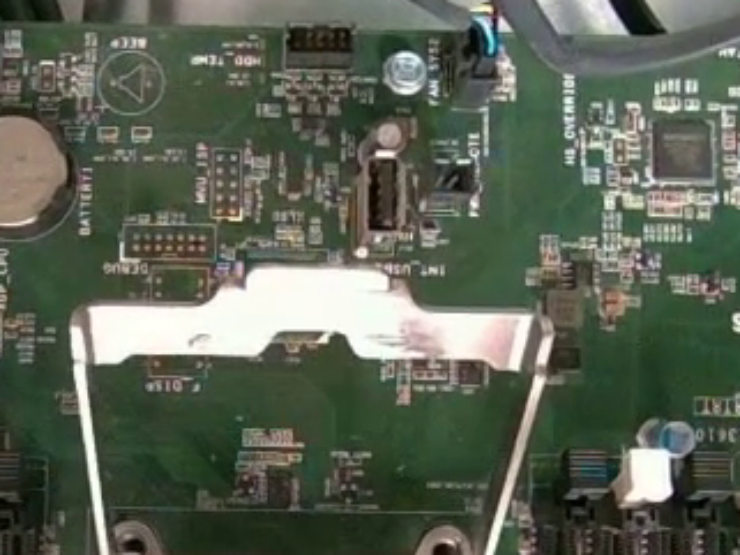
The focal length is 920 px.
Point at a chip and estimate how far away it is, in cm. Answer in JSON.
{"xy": [681, 153], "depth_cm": 16.8}
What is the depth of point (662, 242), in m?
0.167
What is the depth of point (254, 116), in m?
0.168
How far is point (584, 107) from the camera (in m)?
0.169
